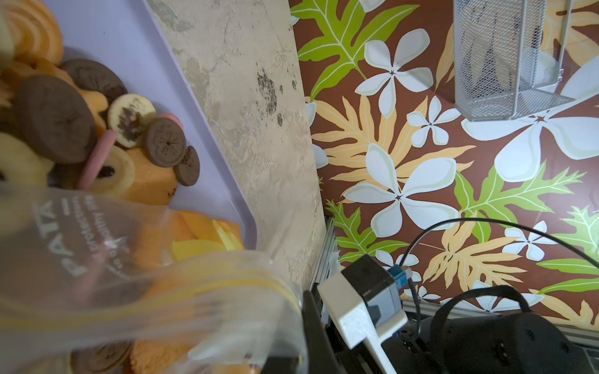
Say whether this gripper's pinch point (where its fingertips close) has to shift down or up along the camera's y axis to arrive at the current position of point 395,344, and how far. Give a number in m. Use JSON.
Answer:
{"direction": "down", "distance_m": 0.082}

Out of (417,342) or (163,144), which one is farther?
(417,342)

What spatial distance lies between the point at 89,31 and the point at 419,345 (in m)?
0.322

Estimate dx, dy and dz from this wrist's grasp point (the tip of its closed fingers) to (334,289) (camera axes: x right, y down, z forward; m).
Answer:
(0.024, 0.015, 0.045)

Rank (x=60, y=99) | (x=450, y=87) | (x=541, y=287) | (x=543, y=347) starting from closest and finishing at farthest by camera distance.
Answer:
(x=60, y=99) → (x=543, y=347) → (x=450, y=87) → (x=541, y=287)

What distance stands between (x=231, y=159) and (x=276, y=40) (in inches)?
8.41

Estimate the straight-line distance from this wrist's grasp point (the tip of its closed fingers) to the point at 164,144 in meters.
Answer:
0.123

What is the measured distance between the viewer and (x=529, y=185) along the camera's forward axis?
0.425m

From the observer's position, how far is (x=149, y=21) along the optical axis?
13.7 cm

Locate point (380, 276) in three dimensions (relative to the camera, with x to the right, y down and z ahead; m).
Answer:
(0.052, 0.055, 0.134)

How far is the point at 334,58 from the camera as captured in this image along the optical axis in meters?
0.450

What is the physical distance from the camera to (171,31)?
16.5cm

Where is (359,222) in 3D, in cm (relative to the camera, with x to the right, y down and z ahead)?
(17.9, 10.1, 61.1)

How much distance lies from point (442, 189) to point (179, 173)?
0.539 m

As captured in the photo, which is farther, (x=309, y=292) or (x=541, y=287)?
(x=541, y=287)

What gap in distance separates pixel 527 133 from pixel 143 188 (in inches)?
23.33

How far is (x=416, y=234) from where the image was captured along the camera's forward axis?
1.845 ft

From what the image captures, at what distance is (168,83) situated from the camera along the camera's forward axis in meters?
0.157

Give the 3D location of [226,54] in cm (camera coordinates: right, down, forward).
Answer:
(-7.6, -12.9, 22.2)

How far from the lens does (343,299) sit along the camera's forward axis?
0.132 meters

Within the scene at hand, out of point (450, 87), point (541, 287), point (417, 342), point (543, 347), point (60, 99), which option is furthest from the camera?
point (541, 287)

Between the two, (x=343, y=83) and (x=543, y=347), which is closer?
(x=543, y=347)

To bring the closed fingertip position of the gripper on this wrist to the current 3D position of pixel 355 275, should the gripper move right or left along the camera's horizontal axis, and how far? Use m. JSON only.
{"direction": "right", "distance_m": 0.039}

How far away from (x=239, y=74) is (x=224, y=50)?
0.027m

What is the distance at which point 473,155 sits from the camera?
1.433ft

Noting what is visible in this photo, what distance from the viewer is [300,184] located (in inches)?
16.21

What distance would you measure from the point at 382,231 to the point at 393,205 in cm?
8.7
